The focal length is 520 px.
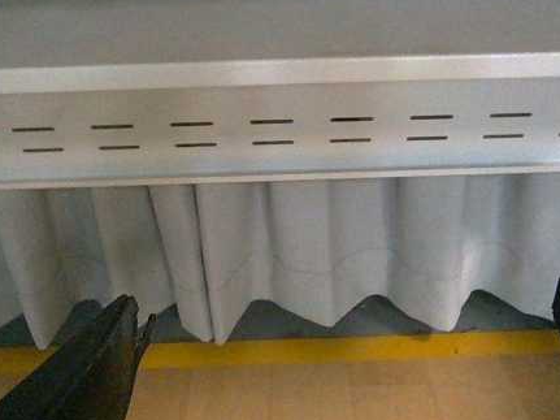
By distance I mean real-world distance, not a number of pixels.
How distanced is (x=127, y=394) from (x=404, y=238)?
0.639 meters

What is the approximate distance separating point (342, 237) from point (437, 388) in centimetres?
26.4

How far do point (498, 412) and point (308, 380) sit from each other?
26.7cm

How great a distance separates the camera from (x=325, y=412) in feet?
2.415

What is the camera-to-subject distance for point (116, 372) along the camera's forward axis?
3.50 inches

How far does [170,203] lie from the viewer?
2.216 ft

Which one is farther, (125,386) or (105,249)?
(105,249)

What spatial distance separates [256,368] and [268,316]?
0.263 ft

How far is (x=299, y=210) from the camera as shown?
69.5 centimetres

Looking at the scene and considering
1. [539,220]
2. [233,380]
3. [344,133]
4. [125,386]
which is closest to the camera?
[125,386]

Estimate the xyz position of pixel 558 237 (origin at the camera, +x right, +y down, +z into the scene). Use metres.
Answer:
(0.361, 0.035, 0.668)

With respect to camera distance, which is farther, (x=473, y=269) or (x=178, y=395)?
(x=178, y=395)

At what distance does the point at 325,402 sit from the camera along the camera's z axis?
2.455ft

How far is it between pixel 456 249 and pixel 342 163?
0.624 ft

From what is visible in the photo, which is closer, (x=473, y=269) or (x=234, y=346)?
(x=473, y=269)

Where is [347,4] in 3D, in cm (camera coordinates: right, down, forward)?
(6.3, -19.1, 47.1)

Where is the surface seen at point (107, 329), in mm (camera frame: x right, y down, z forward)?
(-28, 20, 86)

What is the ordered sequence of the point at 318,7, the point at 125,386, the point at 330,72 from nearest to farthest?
1. the point at 125,386
2. the point at 330,72
3. the point at 318,7

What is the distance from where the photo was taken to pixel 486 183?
0.742 meters

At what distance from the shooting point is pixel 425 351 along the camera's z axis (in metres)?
0.805

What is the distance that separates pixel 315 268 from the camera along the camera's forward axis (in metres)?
0.687

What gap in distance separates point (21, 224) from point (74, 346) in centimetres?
69.9

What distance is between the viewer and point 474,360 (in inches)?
31.06
